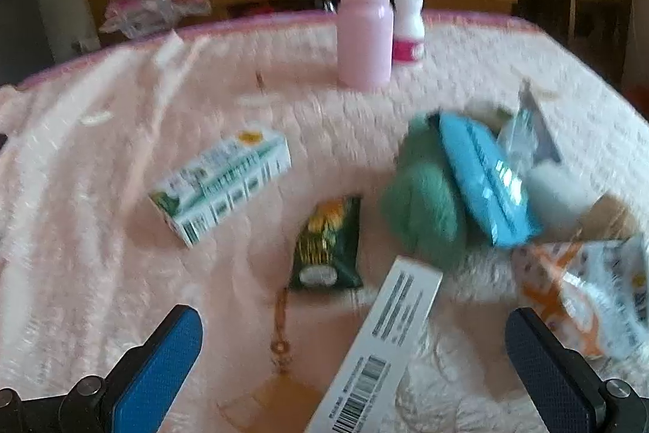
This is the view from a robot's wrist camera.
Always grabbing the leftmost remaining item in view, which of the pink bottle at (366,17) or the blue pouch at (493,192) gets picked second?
The blue pouch.
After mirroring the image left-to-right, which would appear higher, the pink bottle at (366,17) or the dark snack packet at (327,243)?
The pink bottle.
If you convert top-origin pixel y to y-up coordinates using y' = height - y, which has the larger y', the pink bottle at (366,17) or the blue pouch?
The pink bottle.
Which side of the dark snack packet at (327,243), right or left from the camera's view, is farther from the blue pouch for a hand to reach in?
Left.
